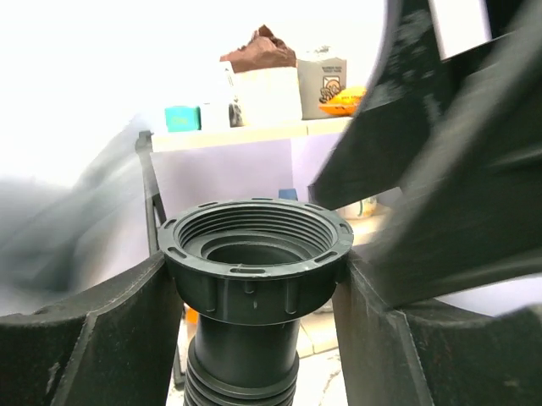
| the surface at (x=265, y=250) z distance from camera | 5.6 inches |
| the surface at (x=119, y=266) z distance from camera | 26.6 inches |
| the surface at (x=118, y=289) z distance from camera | 3.5 inches |
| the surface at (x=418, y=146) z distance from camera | 6.1 inches |
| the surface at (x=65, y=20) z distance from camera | 21.8 inches |
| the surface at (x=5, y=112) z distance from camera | 20.3 inches |
